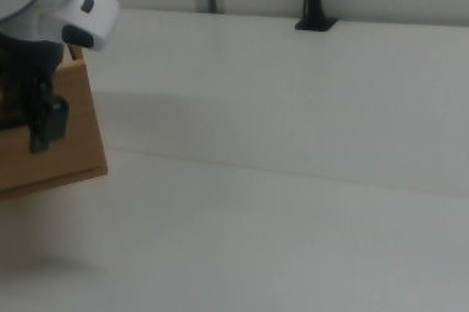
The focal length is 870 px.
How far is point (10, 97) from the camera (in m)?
1.02
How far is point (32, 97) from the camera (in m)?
0.93
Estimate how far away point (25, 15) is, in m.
0.83
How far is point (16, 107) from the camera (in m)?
1.04
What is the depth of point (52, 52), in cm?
89.6
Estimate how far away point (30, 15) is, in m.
0.83
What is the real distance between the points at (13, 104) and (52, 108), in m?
0.13
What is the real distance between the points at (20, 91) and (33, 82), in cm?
2.6
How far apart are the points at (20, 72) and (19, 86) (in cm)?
3.4
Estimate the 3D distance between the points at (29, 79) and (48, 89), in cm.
2.2
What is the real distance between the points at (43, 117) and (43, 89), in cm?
3.0
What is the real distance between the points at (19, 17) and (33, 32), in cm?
2.1
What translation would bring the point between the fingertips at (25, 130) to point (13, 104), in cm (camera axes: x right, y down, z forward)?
-1.5, -3.1, 0.6
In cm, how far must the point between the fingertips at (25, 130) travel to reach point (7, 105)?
3.6
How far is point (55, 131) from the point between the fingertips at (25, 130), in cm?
8.0
